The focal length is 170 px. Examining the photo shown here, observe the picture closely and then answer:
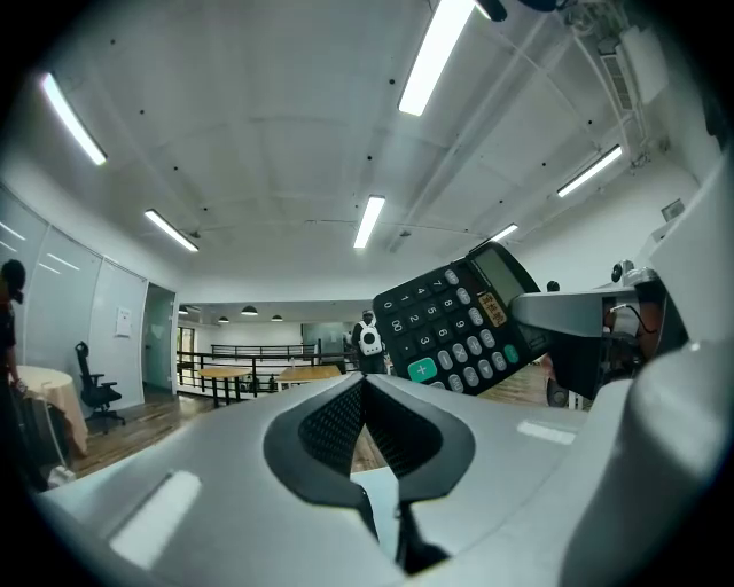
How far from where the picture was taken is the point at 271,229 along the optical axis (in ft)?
10.79

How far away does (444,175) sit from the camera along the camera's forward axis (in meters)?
2.17

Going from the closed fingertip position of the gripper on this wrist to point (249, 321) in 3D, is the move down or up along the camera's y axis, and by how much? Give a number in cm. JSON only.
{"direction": "down", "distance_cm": 122.6}

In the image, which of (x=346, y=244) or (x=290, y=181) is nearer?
(x=290, y=181)

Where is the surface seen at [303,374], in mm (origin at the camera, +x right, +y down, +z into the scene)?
(-992, 1407, 2579)

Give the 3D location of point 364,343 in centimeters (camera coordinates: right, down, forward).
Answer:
(0.3, 83.3, 255.5)

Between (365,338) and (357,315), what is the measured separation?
3.86m

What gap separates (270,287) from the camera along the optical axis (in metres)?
3.48

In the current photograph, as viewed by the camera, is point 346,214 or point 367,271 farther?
point 367,271

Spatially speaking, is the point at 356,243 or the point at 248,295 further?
the point at 248,295

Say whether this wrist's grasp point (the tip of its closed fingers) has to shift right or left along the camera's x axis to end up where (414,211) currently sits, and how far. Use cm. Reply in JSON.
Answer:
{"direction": "right", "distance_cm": 87.9}

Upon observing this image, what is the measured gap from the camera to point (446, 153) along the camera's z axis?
1865mm

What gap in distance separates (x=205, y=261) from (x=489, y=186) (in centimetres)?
597.8

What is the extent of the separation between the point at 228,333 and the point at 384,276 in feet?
20.72

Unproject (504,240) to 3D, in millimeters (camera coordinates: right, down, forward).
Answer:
(3272, -1136, 3314)

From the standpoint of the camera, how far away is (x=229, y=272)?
10.940 ft

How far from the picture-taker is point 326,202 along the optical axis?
109.93 inches

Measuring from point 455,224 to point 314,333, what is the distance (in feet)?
18.24

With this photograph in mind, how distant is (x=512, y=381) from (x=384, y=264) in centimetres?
378.1

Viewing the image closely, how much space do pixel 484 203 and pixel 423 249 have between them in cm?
187.8

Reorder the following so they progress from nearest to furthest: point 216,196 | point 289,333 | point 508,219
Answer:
point 216,196
point 508,219
point 289,333

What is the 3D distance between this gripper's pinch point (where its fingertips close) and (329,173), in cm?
281.6

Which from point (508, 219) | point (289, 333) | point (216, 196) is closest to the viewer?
point (216, 196)

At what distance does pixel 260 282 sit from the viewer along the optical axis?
3.46m

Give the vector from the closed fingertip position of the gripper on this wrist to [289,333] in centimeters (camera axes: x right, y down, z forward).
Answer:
(-289.4, 167.5, 619.6)

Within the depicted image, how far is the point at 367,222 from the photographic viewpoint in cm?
218.1

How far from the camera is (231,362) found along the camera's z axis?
453.2cm
